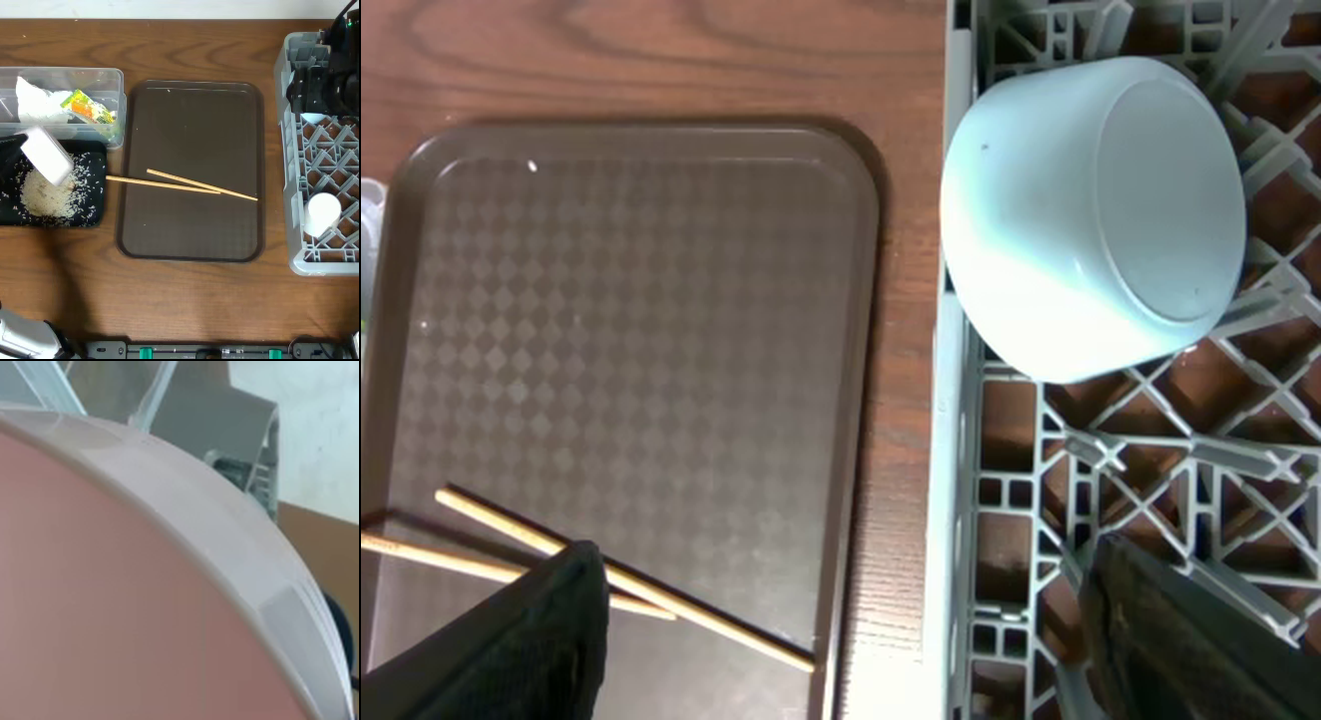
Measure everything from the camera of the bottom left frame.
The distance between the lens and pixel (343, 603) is 47.0 in.
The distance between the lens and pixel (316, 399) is 33.8 in.
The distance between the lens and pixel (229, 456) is 24.2 in.
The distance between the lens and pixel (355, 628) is 46.2 in.
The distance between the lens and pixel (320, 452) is 39.3 in.
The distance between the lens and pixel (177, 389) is 25.1 in.
